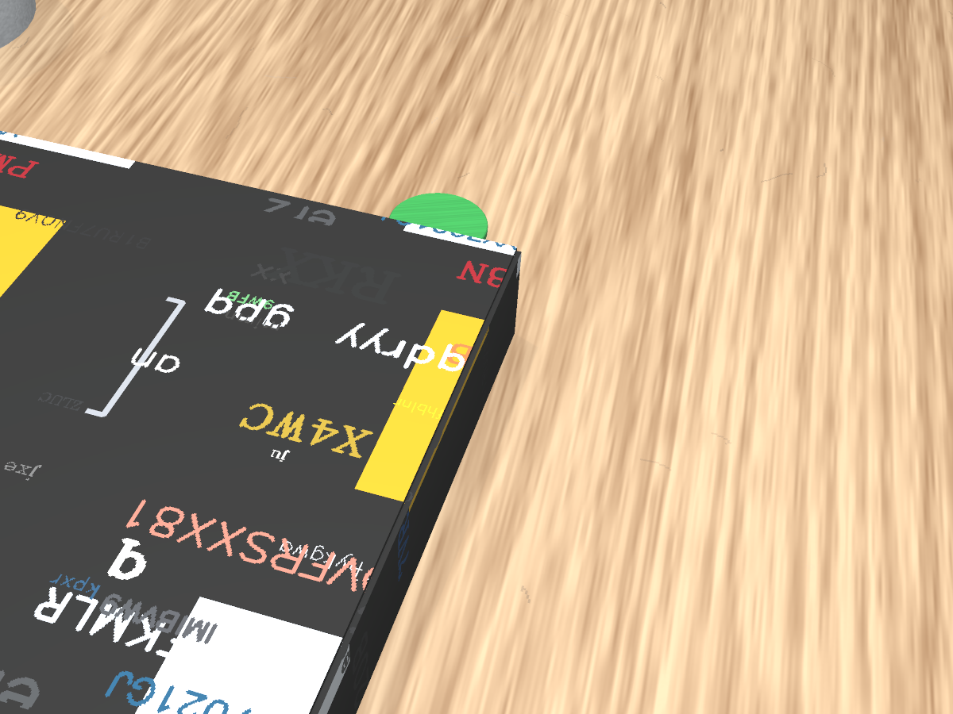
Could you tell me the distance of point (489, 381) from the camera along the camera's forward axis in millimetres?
256

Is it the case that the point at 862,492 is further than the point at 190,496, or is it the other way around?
the point at 862,492

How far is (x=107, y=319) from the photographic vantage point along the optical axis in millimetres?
237

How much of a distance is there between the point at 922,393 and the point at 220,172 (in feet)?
0.54

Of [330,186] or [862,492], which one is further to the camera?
[330,186]

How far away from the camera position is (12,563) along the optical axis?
19.7 centimetres

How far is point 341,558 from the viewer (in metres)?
0.20

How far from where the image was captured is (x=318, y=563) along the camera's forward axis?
0.20 m

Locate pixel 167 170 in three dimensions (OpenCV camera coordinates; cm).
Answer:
(-6.4, -3.9, 26.9)

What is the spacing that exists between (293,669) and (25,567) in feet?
0.15

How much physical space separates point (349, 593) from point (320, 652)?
0.01 m

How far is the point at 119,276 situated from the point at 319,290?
0.04 metres

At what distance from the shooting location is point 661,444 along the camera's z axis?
0.825 feet

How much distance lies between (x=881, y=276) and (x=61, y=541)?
0.607 feet

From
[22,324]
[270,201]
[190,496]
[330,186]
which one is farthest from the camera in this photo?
[330,186]

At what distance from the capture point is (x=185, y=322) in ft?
0.78

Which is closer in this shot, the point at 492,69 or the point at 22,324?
the point at 22,324

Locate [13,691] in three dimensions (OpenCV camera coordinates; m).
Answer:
(-0.065, 0.047, 0.182)

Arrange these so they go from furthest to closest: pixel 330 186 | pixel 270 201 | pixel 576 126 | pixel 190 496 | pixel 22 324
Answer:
pixel 576 126 > pixel 330 186 > pixel 270 201 > pixel 22 324 > pixel 190 496

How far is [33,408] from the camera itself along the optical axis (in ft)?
0.72

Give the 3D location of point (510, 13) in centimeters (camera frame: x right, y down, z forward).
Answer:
(1.0, -9.7, 36.6)

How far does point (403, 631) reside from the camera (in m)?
0.22
